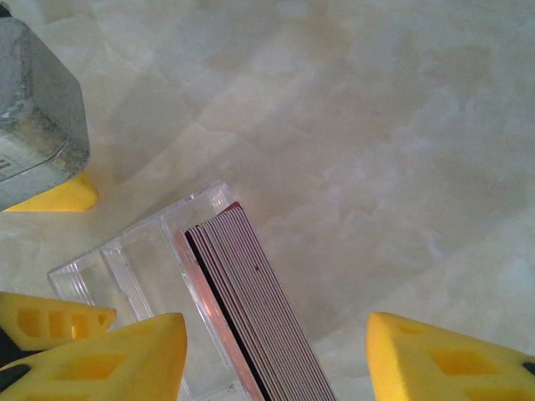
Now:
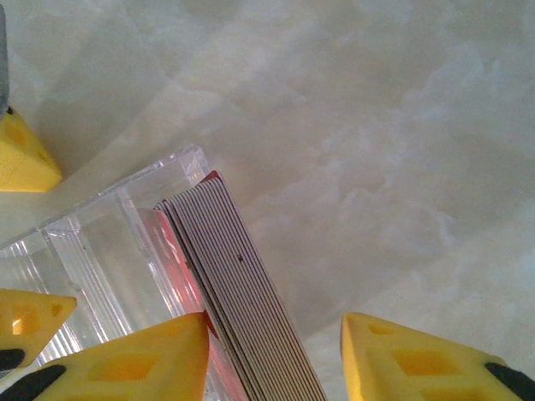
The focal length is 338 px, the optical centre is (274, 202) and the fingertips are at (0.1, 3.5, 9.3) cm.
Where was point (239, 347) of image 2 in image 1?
[261, 348]
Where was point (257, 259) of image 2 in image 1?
[272, 273]
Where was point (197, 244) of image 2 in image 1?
[224, 260]
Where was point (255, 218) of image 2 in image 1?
[268, 237]
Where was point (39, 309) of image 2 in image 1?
[89, 318]
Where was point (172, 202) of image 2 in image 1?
[203, 226]
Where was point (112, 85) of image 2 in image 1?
[147, 128]
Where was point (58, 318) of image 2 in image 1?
[103, 326]
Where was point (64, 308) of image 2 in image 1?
[107, 317]
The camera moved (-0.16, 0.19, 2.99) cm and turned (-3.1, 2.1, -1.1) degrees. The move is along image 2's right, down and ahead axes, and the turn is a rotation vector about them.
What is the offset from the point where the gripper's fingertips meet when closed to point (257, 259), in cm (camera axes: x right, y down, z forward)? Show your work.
Same point in image 1: (272, 273)
Lens distortion: small
With the camera's turn undone = (272, 273) rotated by (3.1, -2.1, 1.1) degrees = (259, 254)
Disparity in y = 254 − 259 = -5 px, too small to triangulate
Depth by eye ≈ 9.2 cm
Right of the camera = (x − centre x) × depth ÷ focal length = (257 − 274) × 9.2 ÷ 338 = -0.5 cm
Down from the camera = (y − centre y) × depth ÷ focal length = (259 − 202) × 9.2 ÷ 338 = 1.6 cm
From the fingertips = (right, down, depth) − fingertips = (-0.5, 1.6, 9.2) − (0.1, 3.5, 9.3) = (-0.6, -1.9, -0.1) cm
If I closed now, would that point be between the fingertips? no
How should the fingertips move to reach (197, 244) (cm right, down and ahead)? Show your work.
Same point in image 1: (224, 260)
Lens distortion: small
With the camera's turn undone = (224, 260) rotated by (3.1, -2.1, 1.1) degrees = (211, 241)
Disparity in x = 211 − 197 = 14 px
Pixels from centre = 211 − 274 = -63 px
Depth = (focal length × move right − pixels from centre × move ahead) ÷ disparity = (338 × (-0.16) − (-63) × 2.99) ÷ 14 = (-54.08 − (-188.37)) ÷ 14 = 134.29 ÷ 14 = 9.6 cm
Right of the camera = (x − centre x) × depth ÷ focal length = (197 − 274) × 9.6 ÷ 338 = -2.2 cm
Down from the camera = (y − centre y) × depth ÷ focal length = (244 − 202) × 9.6 ÷ 338 = 1.2 cm
From the fingertips = (right, down, depth) − fingertips = (-2.2, 1.2, 9.6) − (0.1, 3.5, 9.3) = (-2.3, -2.3, 0.3) cm
If I closed now, would that point be between the fingertips? no
